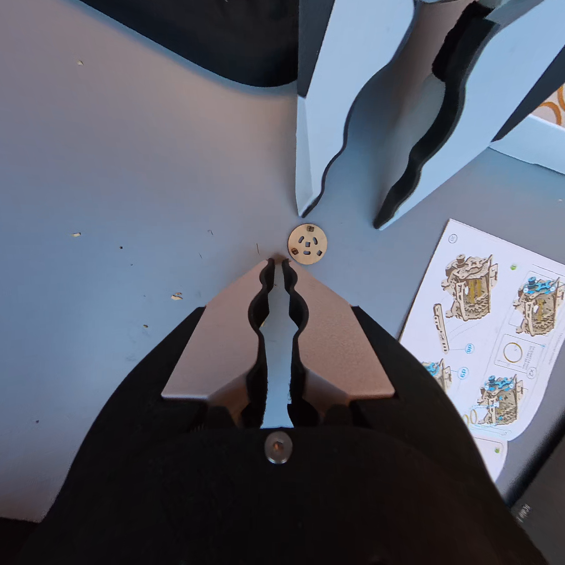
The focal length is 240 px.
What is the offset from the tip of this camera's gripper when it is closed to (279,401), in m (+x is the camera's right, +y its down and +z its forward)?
(-0.001, 0.103, 0.025)

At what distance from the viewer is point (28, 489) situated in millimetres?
167

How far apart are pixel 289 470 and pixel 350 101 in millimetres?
119

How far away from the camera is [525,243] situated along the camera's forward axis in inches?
6.90

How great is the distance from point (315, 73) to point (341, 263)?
0.338 ft

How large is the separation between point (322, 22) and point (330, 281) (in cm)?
12.2

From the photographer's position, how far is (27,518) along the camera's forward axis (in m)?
0.171

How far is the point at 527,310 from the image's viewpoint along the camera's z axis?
18.7 centimetres

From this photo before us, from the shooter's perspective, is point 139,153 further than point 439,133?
Yes

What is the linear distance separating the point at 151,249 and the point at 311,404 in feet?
0.422

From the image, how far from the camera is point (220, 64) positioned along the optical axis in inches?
4.91

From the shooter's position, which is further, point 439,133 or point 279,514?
point 439,133

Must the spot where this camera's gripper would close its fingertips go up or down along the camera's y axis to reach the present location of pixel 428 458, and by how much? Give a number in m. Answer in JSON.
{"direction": "down", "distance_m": 0.051}

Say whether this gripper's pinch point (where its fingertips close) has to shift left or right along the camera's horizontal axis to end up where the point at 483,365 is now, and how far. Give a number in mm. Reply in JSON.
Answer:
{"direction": "right", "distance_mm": 162}

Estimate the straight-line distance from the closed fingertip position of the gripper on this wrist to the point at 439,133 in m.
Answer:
0.101

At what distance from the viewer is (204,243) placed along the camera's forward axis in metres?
0.149

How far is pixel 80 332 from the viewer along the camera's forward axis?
151mm

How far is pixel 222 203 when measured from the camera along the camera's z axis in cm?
14.6

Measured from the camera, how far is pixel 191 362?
0.073 metres

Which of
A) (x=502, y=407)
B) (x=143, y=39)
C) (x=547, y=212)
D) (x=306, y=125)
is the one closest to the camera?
(x=306, y=125)

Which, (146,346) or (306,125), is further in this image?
(146,346)

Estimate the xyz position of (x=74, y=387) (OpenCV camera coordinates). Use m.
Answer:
(-0.138, 0.070, 0.157)

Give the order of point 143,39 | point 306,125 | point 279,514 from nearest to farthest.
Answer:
point 279,514, point 306,125, point 143,39

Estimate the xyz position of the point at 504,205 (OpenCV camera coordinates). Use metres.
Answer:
(0.156, -0.055, 0.167)

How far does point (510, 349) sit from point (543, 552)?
17.1 centimetres

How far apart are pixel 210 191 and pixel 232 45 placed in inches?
2.75

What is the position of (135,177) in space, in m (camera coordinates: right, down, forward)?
(-0.085, -0.061, 0.137)
